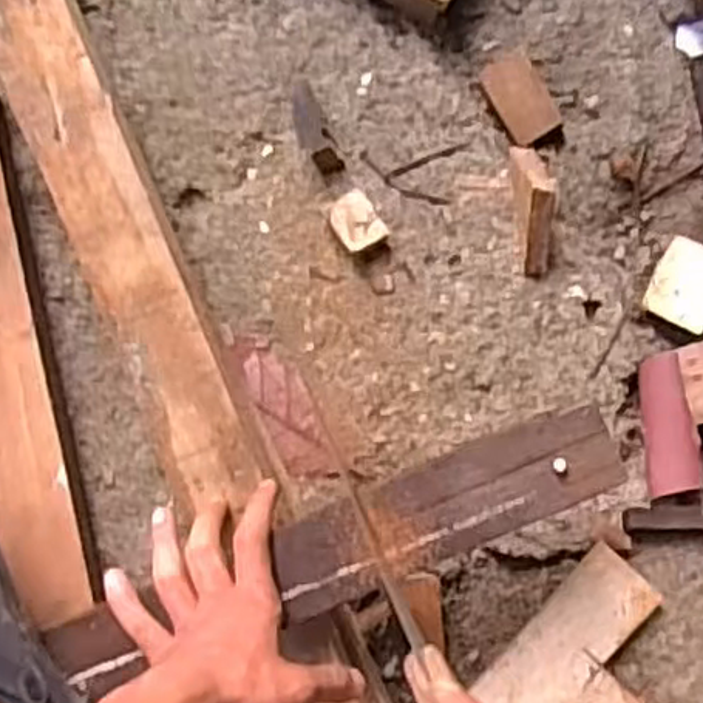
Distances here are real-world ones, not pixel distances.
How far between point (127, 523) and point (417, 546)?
23.3cm

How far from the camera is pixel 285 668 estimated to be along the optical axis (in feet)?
1.70

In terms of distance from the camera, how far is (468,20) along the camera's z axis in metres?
0.78

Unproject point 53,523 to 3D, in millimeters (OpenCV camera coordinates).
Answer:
(-193, 113, 670)

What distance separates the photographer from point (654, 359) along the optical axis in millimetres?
728

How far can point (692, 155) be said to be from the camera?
767 mm

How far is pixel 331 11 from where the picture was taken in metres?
0.78

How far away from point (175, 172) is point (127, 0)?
0.13 meters

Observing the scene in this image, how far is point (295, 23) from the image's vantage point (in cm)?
77.2

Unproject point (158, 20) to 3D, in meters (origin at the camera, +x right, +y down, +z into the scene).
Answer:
(-0.134, -0.228, 0.773)

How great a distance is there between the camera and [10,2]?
0.68 metres

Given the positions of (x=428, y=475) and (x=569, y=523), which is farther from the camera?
(x=569, y=523)

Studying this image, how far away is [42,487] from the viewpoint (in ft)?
2.21

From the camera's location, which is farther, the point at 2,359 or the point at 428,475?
the point at 2,359

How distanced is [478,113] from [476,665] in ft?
1.30

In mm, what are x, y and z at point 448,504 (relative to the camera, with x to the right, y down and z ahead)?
(55, 87, 570)

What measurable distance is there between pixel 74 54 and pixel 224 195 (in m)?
0.13

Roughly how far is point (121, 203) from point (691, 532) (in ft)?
1.44

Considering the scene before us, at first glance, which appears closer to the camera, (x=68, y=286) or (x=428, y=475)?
(x=428, y=475)

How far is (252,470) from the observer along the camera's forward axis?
634 millimetres

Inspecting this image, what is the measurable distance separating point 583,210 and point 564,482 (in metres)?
0.27
